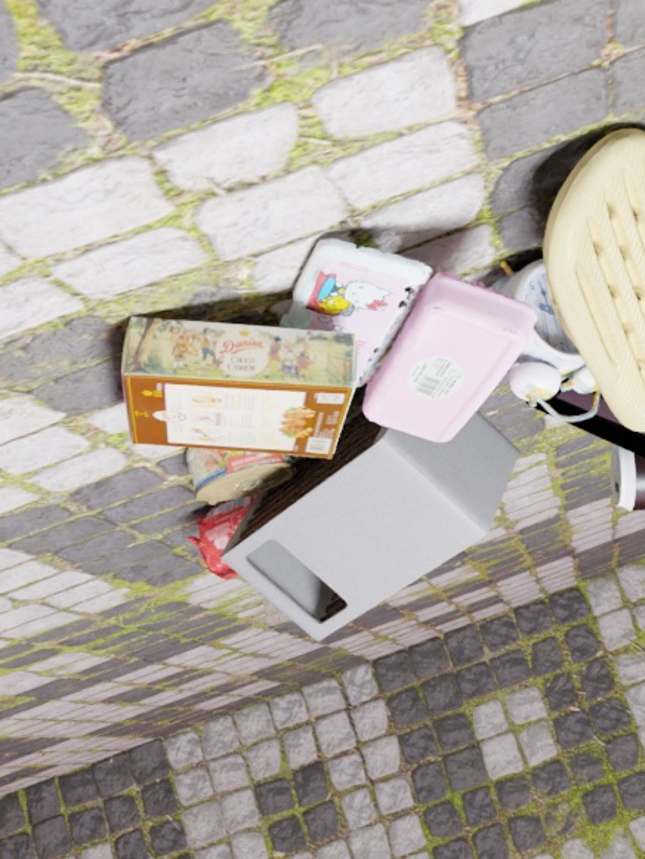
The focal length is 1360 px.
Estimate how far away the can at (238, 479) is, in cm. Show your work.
Endpoints: (185, 456), (292, 462)
True size ≈ 9.1 cm
Size in the image = sqrt((292 - 185)^2 + (462 - 456)^2) = 107 px
Distance from the camera = focal length * true size / size in the image = 1360 * 9.1 / 107 = 115.7 cm
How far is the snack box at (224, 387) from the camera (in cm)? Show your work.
Endpoints: (121, 374), (354, 393)
True size ≈ 15.8 cm
Size in the image = sqrt((354 - 121)^2 + (393 - 374)^2) = 234 px
Distance from the camera = focal length * true size / size in the image = 1360 * 15.8 / 234 = 91.8 cm
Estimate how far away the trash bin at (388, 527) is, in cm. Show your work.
Endpoints: (267, 599), (488, 421)
True size ≈ 24.2 cm
Size in the image = sqrt((488 - 267)^2 + (599 - 421)^2) = 284 px
Distance from the camera = focal length * true size / size in the image = 1360 * 24.2 / 284 = 115.9 cm
